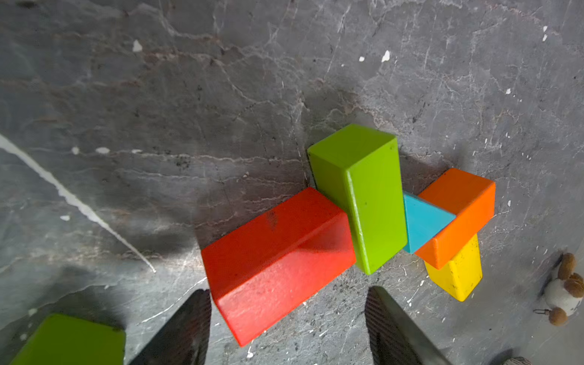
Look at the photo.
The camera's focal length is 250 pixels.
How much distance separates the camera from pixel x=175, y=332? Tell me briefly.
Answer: Looks like 7.3 cm.
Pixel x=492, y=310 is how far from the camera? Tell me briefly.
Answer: About 33.9 cm.
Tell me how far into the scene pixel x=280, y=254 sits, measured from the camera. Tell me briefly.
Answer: 9.6 cm, roughly.
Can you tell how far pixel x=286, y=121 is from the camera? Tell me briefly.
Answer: About 11.0 cm from the camera.
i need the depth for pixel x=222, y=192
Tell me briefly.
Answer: The depth is 10.8 cm.
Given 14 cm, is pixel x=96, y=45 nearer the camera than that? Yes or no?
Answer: yes
